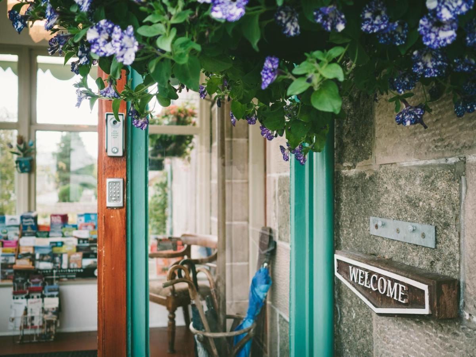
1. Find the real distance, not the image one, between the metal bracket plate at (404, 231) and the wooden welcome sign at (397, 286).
about 0.5 ft
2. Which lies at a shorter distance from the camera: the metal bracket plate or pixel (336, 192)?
the metal bracket plate
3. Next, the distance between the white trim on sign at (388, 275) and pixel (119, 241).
about 3.2 ft
